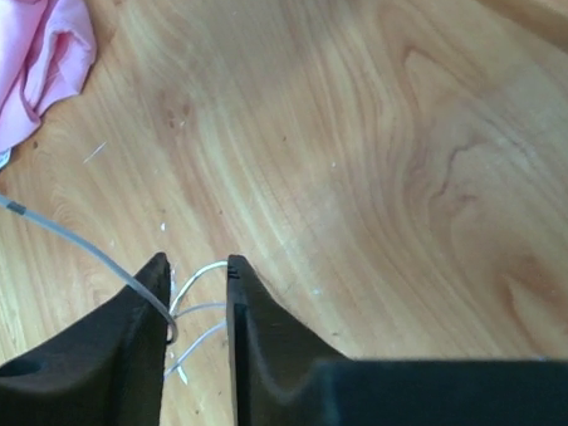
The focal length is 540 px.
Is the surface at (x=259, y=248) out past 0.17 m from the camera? yes
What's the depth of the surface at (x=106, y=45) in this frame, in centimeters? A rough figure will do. 29 cm
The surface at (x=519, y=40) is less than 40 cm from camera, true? yes
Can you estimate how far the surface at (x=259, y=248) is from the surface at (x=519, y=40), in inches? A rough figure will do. 5 in
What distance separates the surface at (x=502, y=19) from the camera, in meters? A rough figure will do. 0.18 m
